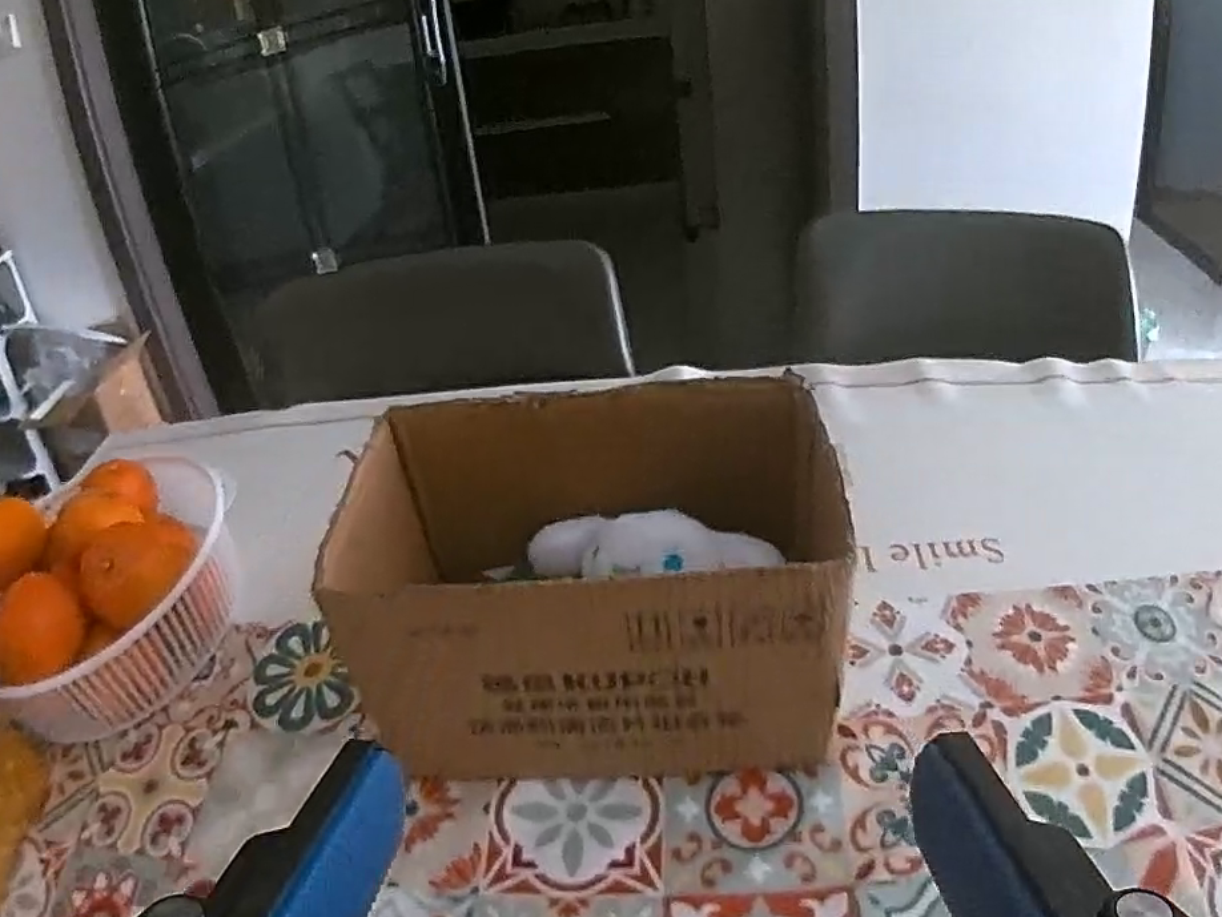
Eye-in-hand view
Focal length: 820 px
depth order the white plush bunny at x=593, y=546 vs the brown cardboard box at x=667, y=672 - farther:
the white plush bunny
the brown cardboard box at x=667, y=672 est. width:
22.2 cm
